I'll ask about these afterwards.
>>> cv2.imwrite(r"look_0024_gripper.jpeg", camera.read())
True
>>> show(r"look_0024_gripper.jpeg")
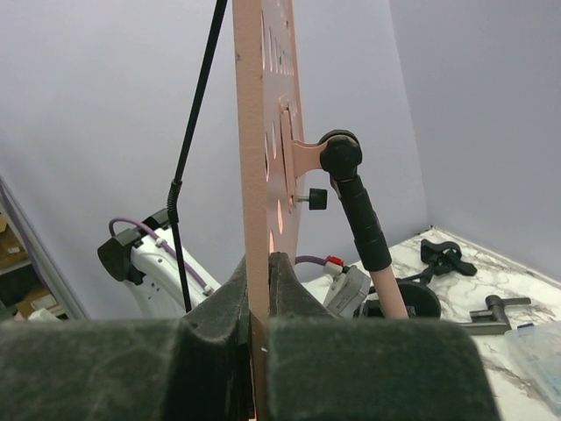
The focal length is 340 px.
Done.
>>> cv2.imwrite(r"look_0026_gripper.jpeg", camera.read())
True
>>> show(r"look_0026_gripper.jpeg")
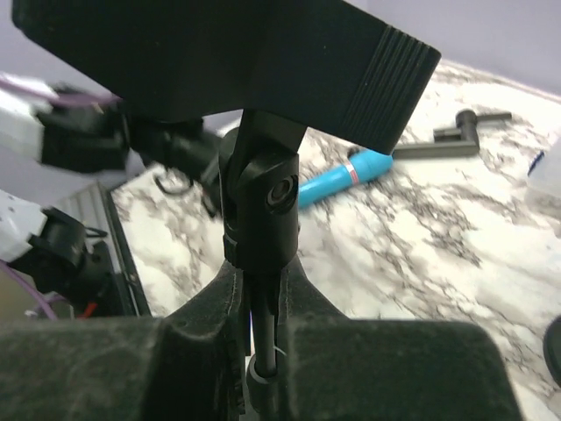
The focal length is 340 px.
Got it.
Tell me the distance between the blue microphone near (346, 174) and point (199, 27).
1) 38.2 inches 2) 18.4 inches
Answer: 2
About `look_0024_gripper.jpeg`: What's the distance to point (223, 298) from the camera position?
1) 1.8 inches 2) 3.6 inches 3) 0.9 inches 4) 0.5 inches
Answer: 2
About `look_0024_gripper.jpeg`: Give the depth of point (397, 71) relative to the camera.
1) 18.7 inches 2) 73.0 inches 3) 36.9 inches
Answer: 3
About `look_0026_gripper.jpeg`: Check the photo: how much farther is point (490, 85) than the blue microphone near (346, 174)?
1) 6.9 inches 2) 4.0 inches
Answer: 2
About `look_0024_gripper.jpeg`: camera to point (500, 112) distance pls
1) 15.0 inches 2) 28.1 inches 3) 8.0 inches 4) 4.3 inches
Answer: 2
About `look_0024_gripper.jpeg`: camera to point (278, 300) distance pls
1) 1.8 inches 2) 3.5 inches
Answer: 2
